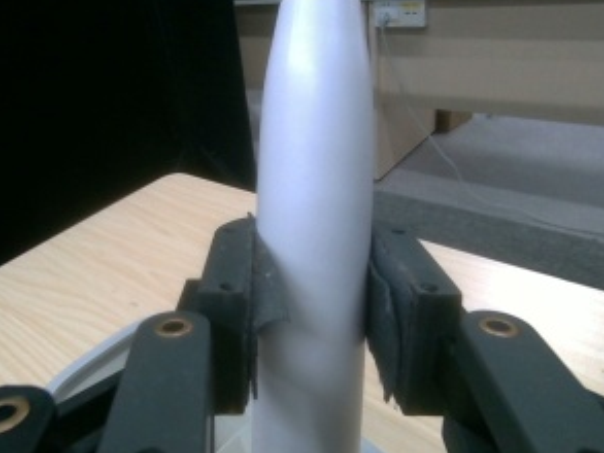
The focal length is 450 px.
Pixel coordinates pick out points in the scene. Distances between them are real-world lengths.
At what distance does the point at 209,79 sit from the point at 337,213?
3.466 feet

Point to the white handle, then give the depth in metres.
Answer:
(312, 215), 0.086 metres

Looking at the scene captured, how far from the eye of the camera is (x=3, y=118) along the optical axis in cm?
72.2

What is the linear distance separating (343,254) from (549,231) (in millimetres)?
1574

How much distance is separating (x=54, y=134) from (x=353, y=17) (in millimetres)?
862

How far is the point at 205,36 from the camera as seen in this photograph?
39.70 inches

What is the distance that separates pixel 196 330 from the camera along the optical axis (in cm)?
6.6

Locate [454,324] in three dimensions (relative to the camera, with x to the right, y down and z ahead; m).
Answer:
(0.024, 0.016, 0.073)

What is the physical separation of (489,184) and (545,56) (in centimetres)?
52.2

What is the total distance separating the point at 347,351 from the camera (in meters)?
0.090

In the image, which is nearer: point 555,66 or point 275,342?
point 275,342

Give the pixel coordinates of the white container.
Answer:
(102, 371)

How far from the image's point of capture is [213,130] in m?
1.114

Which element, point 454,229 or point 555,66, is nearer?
point 555,66

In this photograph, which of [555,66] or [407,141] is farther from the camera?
[407,141]

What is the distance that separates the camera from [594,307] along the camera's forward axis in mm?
345

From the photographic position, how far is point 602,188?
5.299ft

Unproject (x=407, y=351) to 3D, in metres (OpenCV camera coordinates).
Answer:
(0.017, 0.020, 0.075)

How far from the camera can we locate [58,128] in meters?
0.807
